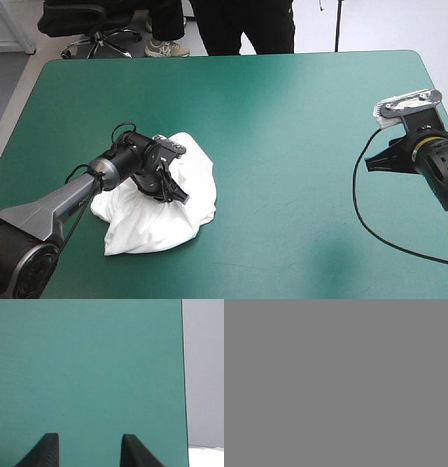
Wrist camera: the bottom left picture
how far ahead along the gripper direction is the bare cover at 51,348
=> 0.284 meters
So is the bare cover at 51,348 left of the fingers, or right of them?
=> Left
